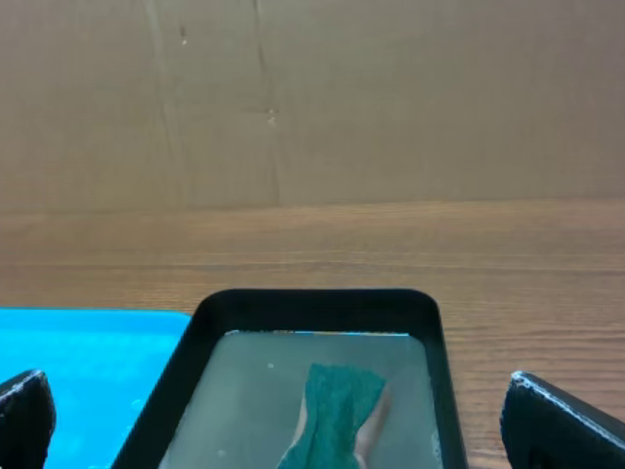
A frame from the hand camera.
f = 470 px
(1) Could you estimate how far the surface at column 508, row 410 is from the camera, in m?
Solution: 0.097 m.
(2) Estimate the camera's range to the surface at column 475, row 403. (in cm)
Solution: 32.5 cm.
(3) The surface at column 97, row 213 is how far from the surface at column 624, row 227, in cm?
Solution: 68.2 cm.
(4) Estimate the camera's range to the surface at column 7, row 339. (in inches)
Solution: 16.6 in.
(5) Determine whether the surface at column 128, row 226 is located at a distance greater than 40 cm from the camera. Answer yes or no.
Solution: Yes.
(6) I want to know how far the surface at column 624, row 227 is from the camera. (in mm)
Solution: 520 mm.
